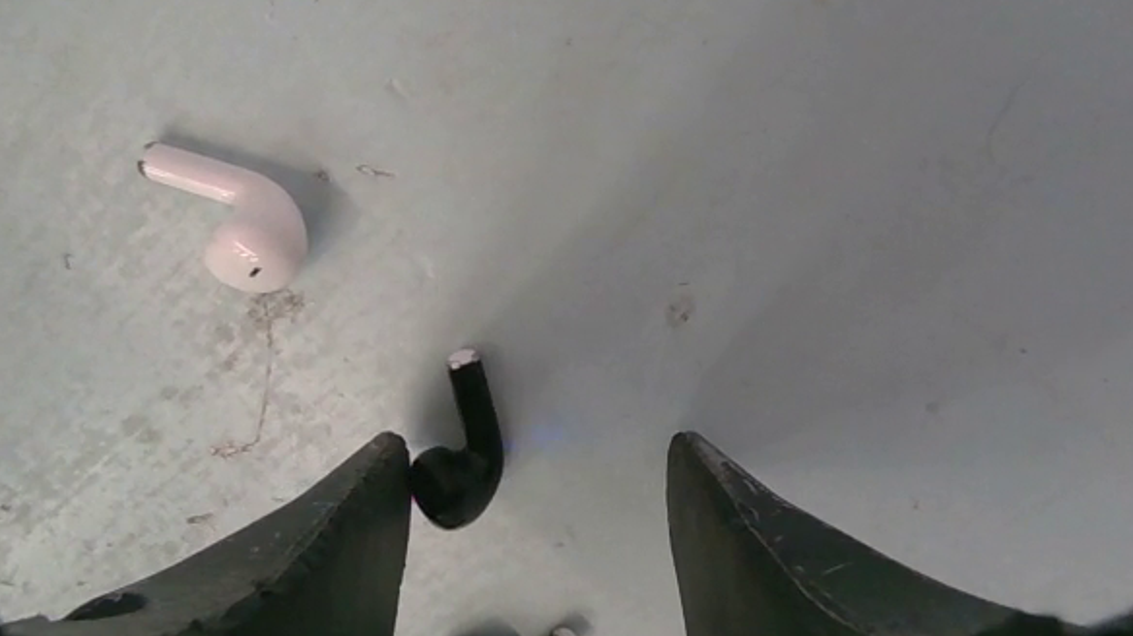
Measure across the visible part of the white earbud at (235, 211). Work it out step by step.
Actual size ≈ 2.7 cm
Edges: (194, 152), (286, 286)
Size in the image = √((286 − 194)² + (286 − 152)²) = 163 px
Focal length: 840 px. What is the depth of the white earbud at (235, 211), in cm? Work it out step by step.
Distance = focal length × actual size / size in the image = 840 × 2.7 / 163 = 13.9 cm
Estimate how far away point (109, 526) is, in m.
0.170
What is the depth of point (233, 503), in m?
0.165
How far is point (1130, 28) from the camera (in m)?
0.119
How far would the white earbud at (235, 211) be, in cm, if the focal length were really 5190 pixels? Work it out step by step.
Distance = focal length × actual size / size in the image = 5190 × 2.7 / 163 = 86.0 cm
